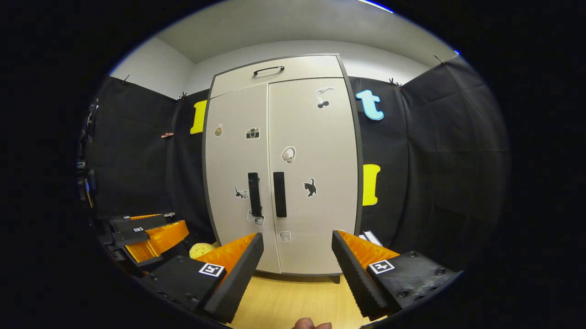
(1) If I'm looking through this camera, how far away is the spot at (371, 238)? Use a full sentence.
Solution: The distance from the camera to the spot at (371, 238) is 527 mm.
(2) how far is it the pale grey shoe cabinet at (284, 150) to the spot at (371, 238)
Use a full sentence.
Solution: The spot at (371, 238) lies at a distance from the pale grey shoe cabinet at (284, 150) of about 577 mm.
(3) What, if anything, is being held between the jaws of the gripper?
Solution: Nothing; the jaws are empty.
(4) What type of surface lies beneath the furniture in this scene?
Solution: The furniture stands on a light, wood-coloured floor.
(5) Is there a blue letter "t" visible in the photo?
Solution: Yes, there is.
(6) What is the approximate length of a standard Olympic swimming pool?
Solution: A standard Olympic swimming pool is 50 metres long.
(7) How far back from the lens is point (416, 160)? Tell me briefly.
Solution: Point (416, 160) lies at roughly 758 mm from the camera.
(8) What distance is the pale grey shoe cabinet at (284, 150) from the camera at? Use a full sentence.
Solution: The pale grey shoe cabinet at (284, 150) appears at a camera distance of 419 mm.
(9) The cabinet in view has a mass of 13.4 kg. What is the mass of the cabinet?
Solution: 13.4 kg
